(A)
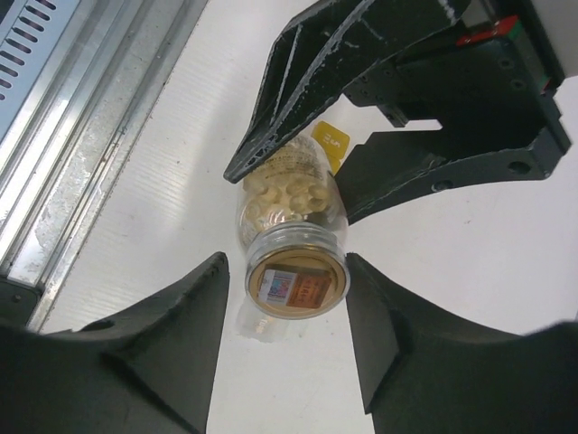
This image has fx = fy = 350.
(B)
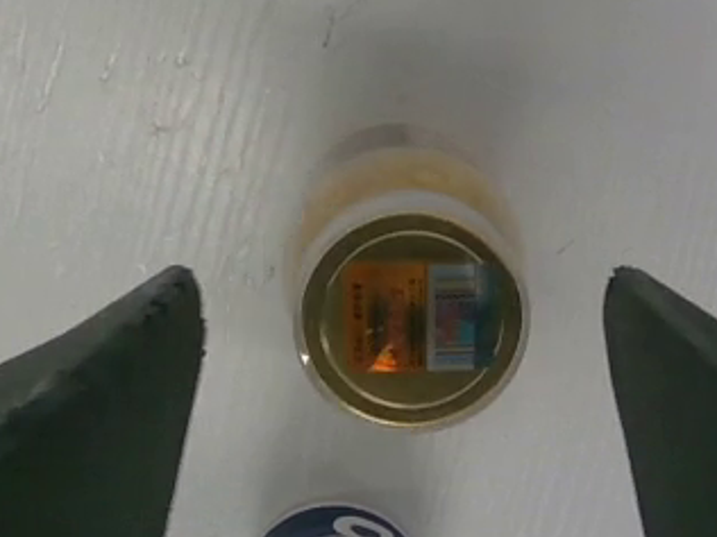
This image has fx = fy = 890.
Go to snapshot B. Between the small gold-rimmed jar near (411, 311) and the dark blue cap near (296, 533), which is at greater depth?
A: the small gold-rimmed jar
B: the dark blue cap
B: the dark blue cap
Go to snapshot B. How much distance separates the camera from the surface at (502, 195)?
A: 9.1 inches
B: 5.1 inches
A: 9.1 inches
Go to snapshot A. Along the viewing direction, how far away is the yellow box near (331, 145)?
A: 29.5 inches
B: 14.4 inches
B: 14.4 inches
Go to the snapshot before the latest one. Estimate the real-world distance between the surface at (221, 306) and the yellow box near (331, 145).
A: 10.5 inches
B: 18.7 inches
A: 10.5 inches
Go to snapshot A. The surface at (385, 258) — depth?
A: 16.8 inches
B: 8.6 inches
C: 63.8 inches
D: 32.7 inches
A: 16.8 inches
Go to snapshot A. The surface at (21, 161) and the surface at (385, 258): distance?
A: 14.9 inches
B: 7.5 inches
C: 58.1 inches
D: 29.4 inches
A: 14.9 inches
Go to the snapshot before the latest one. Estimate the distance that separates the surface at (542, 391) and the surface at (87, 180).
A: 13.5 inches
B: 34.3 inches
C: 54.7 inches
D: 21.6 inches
A: 13.5 inches
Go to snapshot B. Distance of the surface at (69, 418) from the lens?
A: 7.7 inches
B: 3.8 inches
B: 3.8 inches
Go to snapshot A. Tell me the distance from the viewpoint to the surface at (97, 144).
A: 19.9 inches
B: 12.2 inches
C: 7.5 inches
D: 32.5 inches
B: 12.2 inches
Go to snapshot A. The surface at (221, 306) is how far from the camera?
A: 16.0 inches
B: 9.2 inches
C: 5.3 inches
C: 5.3 inches
